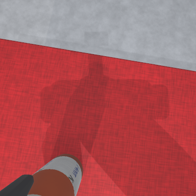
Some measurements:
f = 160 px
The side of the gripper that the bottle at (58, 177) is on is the left.
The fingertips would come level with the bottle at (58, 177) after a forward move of 3cm.
